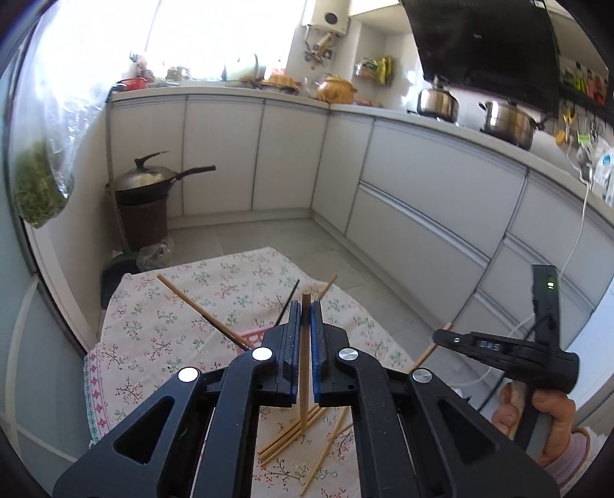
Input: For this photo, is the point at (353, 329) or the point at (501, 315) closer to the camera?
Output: the point at (353, 329)
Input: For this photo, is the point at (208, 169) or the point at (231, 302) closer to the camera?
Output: the point at (231, 302)
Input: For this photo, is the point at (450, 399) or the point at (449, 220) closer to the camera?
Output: the point at (450, 399)
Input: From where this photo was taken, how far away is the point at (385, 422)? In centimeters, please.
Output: ~4.6 cm
